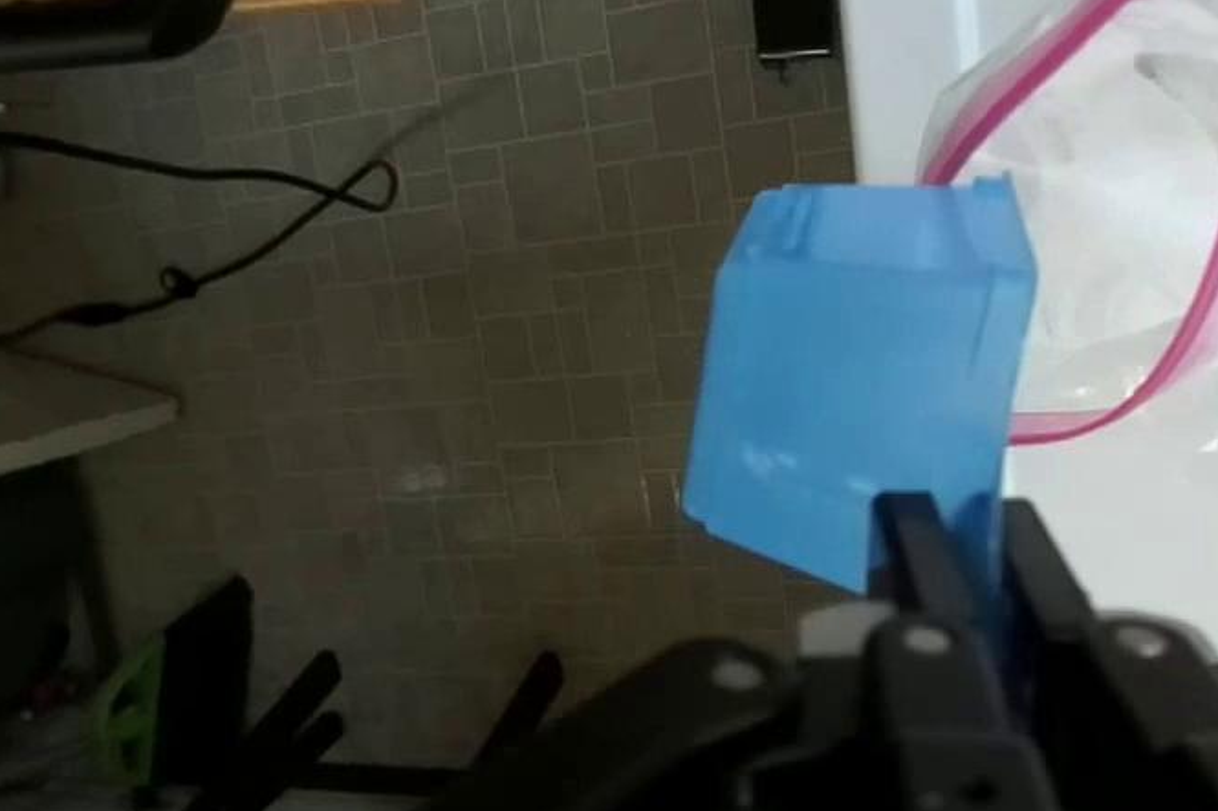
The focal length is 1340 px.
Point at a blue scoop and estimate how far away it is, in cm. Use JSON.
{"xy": [870, 346], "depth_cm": 16.6}
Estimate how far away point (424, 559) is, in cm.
161.5
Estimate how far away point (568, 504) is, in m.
1.533
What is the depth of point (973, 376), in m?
0.163
